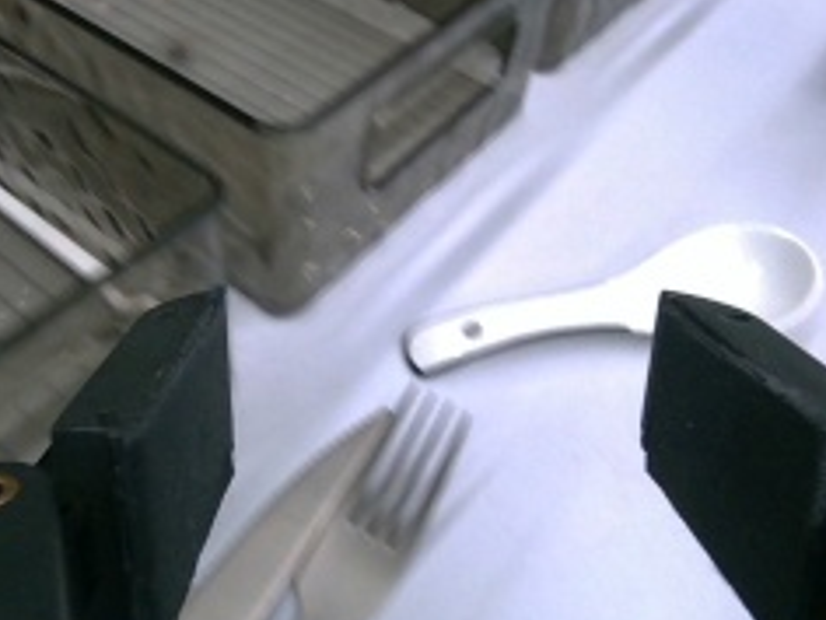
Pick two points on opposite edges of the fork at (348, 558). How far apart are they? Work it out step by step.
Actual span: about 2.2 cm
Opposite edges: (320, 541), (392, 585)
Apparent span = sqrt((392 - 320)^2 + (585 - 541)^2) = 84 px
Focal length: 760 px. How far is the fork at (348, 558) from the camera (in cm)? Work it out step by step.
Depth = focal length * actual span / apparent span = 760 * 2.2 / 84 = 19.9 cm
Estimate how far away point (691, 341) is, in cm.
8.9
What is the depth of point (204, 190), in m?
0.173
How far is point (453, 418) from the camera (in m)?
0.225
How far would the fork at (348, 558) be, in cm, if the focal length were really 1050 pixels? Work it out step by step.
Depth = focal length * actual span / apparent span = 1050 * 2.2 / 84 = 27.5 cm
